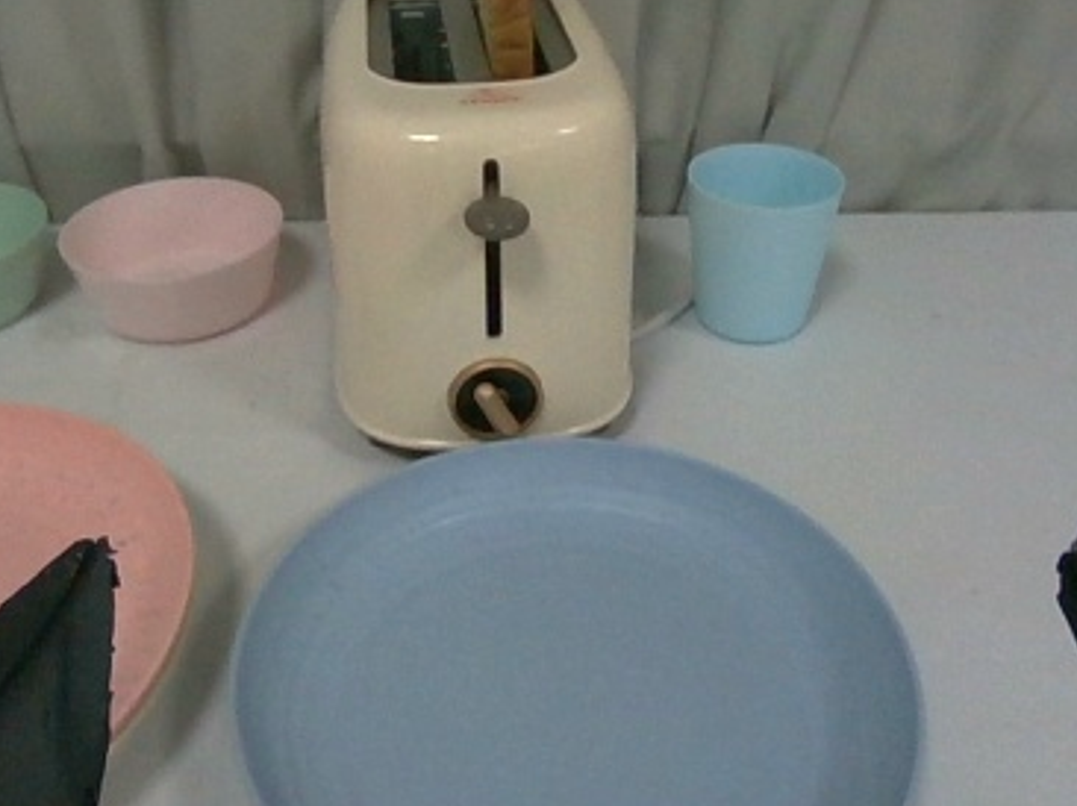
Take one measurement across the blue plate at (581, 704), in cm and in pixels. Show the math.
Physical size ≈ 22.2 cm
Edges: (236, 707), (919, 707)
Apparent size = 919 - 236 = 683 px
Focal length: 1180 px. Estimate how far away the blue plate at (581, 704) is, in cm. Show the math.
Depth = focal length × physical size / apparent size = 1180 × 22.2 / 683 = 38.4 cm
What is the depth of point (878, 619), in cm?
40.7
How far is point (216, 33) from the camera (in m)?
0.653
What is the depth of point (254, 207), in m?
0.684
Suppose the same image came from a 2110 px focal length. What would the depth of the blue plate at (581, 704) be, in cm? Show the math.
Depth = focal length × physical size / apparent size = 2110 × 22.2 / 683 = 68.6 cm
